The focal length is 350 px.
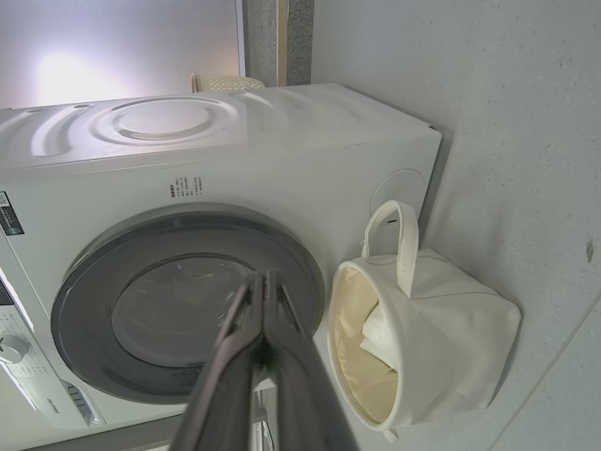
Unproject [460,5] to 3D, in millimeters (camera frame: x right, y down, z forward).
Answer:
(258, -356, 587)

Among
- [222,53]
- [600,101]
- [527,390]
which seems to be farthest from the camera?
[222,53]

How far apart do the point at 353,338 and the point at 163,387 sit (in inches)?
16.54

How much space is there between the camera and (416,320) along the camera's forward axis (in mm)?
514

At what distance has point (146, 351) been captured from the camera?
0.677 m

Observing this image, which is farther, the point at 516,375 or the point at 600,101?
the point at 516,375

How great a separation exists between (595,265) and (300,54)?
954 millimetres

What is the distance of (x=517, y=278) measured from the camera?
1.818 feet

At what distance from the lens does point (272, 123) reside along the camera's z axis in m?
0.647

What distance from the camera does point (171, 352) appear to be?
708 mm

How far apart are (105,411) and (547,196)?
0.890 meters

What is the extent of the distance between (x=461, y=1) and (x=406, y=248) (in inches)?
16.34

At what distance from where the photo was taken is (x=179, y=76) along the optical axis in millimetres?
1284

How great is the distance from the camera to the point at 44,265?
48.5 centimetres

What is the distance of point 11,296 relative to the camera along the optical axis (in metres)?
0.489

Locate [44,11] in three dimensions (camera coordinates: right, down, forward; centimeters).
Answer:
(-82.4, -69.4, 103.2)

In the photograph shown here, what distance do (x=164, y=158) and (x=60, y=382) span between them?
492 mm

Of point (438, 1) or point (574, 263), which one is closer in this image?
point (574, 263)

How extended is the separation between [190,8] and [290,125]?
883mm

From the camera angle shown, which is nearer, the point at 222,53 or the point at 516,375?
the point at 516,375

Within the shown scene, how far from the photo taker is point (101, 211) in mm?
478

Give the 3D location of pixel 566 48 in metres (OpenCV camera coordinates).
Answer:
(0.323, -0.215, 0.445)

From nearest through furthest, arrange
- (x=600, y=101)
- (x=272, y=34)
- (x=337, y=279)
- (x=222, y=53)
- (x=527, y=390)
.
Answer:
(x=600, y=101), (x=527, y=390), (x=337, y=279), (x=272, y=34), (x=222, y=53)
